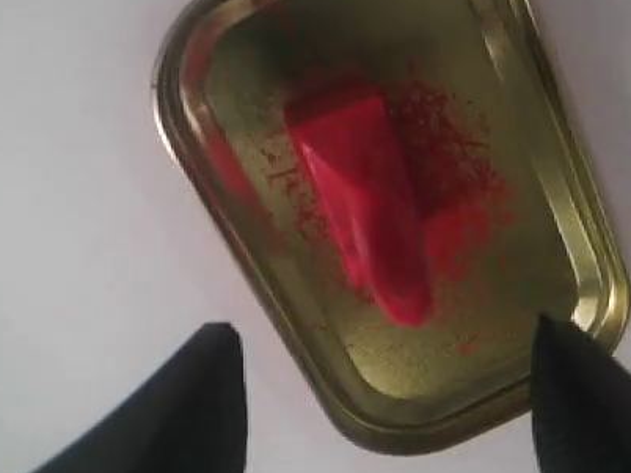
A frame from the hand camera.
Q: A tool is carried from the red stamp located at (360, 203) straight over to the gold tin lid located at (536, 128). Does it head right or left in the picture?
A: Right
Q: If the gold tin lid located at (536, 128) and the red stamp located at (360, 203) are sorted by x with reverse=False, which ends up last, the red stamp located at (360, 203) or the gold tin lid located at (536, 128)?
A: The gold tin lid
